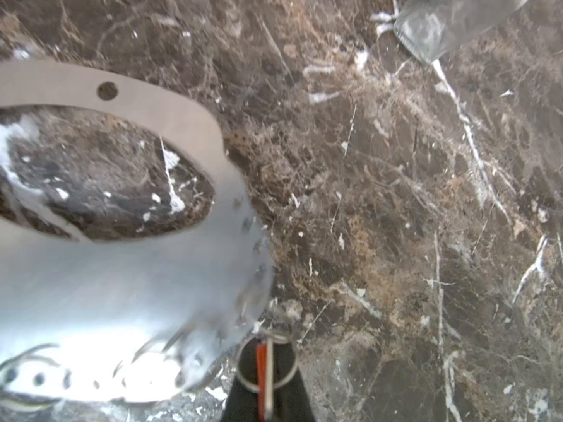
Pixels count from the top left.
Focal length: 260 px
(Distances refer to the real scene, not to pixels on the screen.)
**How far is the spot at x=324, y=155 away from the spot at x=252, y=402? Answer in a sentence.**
The direct distance between the spot at x=324, y=155 and the spot at x=252, y=402 works out to 13.6cm.

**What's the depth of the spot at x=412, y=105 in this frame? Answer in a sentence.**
The distance between the camera and the spot at x=412, y=105 comes out to 19.7cm.

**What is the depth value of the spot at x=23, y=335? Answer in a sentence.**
Relative to the camera, the spot at x=23, y=335 sits at a depth of 11.1cm.

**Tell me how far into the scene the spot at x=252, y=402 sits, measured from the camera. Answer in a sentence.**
The spot at x=252, y=402 is at a depth of 6.5cm.

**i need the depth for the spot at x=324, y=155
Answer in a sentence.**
The spot at x=324, y=155 has a depth from the camera of 17.1cm.

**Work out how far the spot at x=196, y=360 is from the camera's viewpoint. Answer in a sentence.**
The estimated depth of the spot at x=196, y=360 from the camera is 14.1cm.

